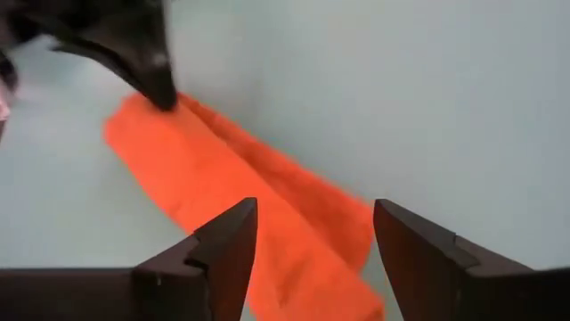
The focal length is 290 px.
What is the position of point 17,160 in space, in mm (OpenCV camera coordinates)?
(-339, -2, 358)

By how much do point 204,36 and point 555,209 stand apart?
332mm

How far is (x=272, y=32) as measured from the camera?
0.284 metres

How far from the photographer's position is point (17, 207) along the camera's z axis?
1.064 ft

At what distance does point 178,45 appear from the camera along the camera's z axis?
33.0 centimetres

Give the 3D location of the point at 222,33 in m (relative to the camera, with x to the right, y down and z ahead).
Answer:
(-0.071, -0.138, 0.310)

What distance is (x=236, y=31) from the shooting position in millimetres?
302

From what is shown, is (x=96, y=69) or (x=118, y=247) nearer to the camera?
(x=118, y=247)

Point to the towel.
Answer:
[230,175]

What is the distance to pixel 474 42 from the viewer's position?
0.688ft

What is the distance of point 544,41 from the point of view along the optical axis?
0.193 m

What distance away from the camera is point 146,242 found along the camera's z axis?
0.804ft

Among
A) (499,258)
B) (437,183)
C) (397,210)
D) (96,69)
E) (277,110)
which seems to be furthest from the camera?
(96,69)

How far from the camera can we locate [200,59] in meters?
0.306

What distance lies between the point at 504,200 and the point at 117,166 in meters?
0.325

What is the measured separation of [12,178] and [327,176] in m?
0.388

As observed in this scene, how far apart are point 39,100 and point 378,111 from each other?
448 millimetres

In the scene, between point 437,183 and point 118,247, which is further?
point 118,247
